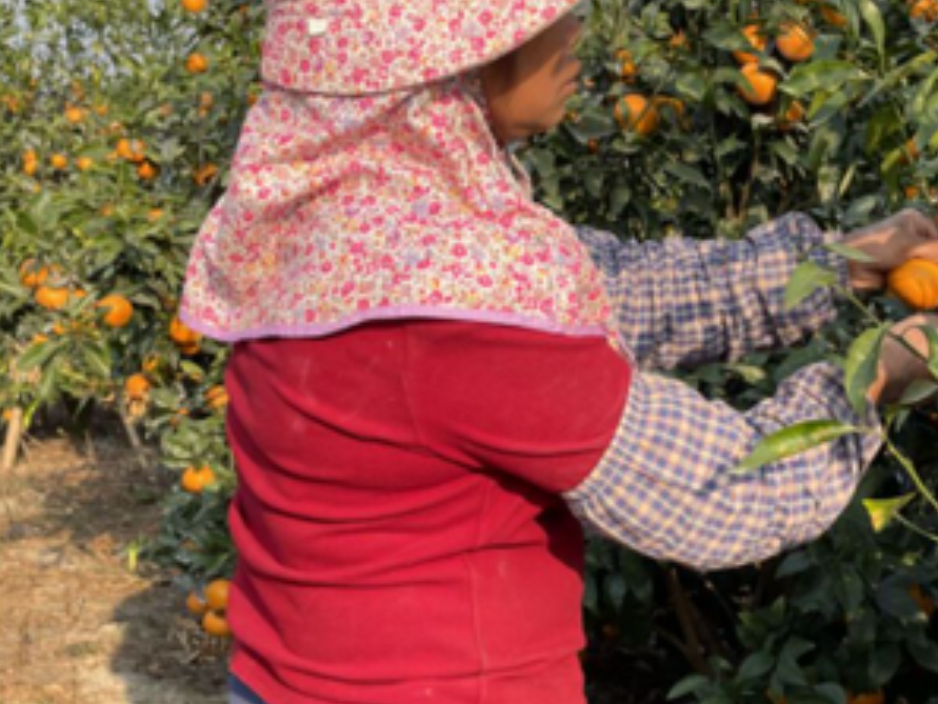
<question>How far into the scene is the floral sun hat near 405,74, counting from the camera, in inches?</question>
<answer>59.9</answer>
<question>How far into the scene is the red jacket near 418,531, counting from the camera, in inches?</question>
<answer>63.4</answer>
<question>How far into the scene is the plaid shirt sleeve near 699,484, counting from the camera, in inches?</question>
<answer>62.0</answer>
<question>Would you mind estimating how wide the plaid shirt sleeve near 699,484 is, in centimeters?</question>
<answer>14.6</answer>
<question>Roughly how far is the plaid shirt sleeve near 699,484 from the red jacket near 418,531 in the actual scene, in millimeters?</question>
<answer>232</answer>
